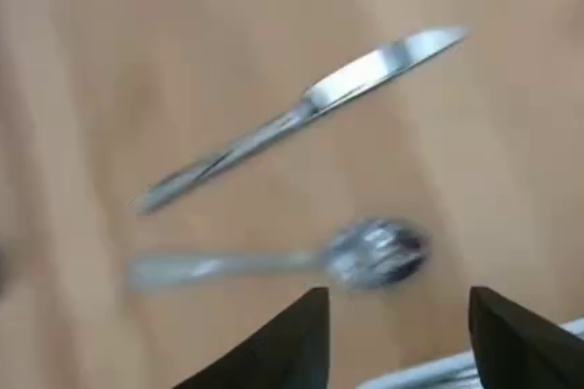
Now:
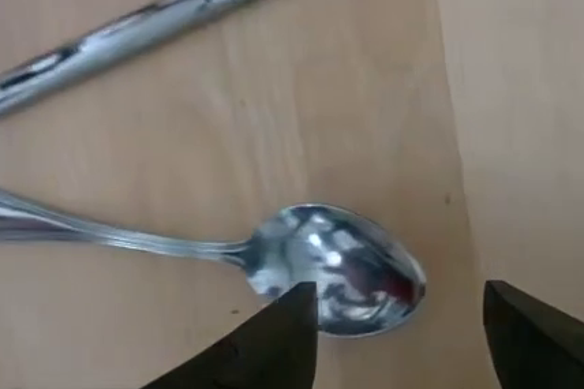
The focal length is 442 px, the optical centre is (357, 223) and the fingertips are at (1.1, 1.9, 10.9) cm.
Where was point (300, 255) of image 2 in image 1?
[358, 245]
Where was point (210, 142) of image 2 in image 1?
[292, 201]
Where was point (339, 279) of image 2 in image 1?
[384, 254]
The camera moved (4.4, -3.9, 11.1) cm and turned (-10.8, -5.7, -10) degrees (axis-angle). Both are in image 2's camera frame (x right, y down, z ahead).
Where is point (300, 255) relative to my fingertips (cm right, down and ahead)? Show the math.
Match in image 1: (358, 245)
Lens distortion: small
Corrected for the turn = (358, 245) rotated by (10.8, 5.7, 10) degrees = (406, 165)
Disparity in x = 406 - 300 = 106 px
Pixels from centre = 406 - 357 = 49 px
Depth = (focal length * move right - pixels from centre * move ahead) / disparity = (442 * 4.4 - 49 * 11.1) / 106 = (1944.8 - 543.9) / 106 = 1400.9 / 106 = 13.2 cm
Right of the camera = (x - centre x) * depth / focal length = (300 - 357) * 13.2 / 442 = -1.7 cm
Down from the camera = (y - centre y) * depth / focal length = (255 - 223) * 13.2 / 442 = 1.0 cm
Offset = (right, down, depth) - fingertips = (-1.7, 1.0, 13.2) - (1.1, 1.9, 10.9) = (-2.8, -0.9, 2.3) cm
Is that point where the fingertips would close? no
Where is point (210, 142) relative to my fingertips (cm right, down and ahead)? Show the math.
Match in image 1: (292, 201)
Lens distortion: small
Corrected for the turn = (292, 201) rotated by (10.8, 5.7, 10) degrees = (347, 109)
Disparity in x = 347 - 210 = 137 px
Pixels from centre = 347 - 357 = -10 px
Depth = (focal length * move right - pixels from centre * move ahead) / disparity = (442 * 4.4 - (-10) * 11.1) / 137 = (1944.8 - (-111)) / 137 = 2055.8 / 137 = 15.0 cm
Right of the camera = (x - centre x) * depth / focal length = (210 - 357) * 15.0 / 442 = -5.0 cm
Down from the camera = (y - centre y) * depth / focal length = (142 - 223) * 15.0 / 442 = -2.7 cm
Offset = (right, down, depth) - fingertips = (-5.0, -2.7, 15.0) - (1.1, 1.9, 10.9) = (-6.1, -4.6, 4.1) cm
Is that point where the fingertips would close? no
